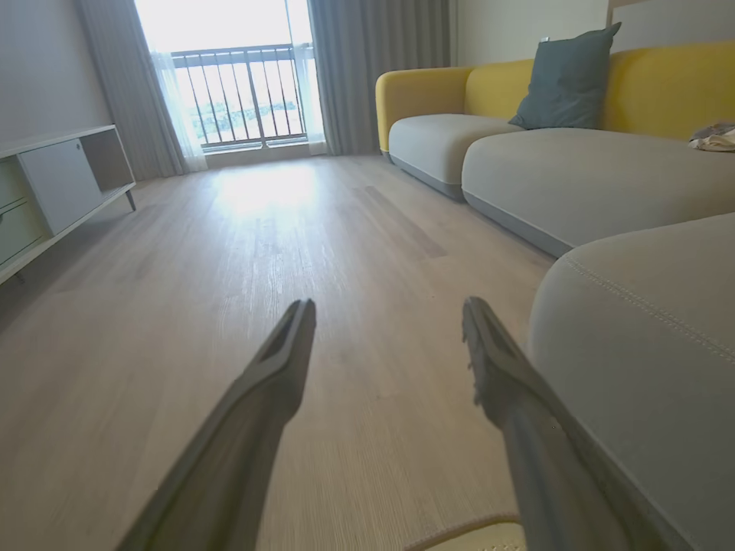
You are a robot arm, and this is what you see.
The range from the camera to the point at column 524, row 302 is 1.04 meters.
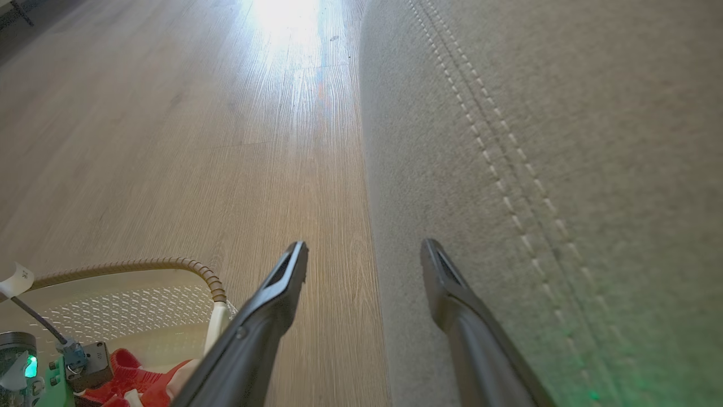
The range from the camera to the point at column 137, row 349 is 0.35 meters.
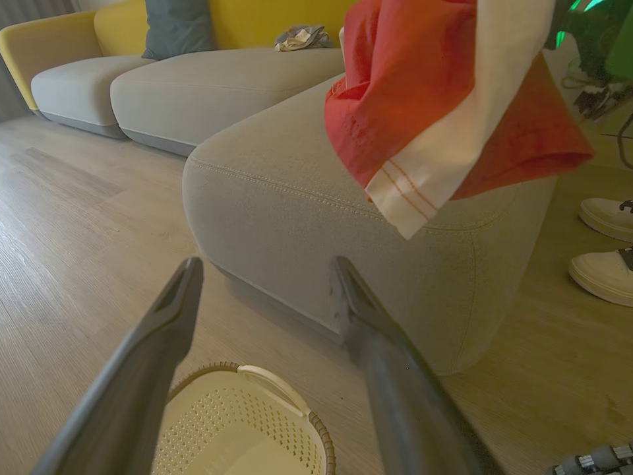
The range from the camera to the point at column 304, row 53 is 1.09 meters.
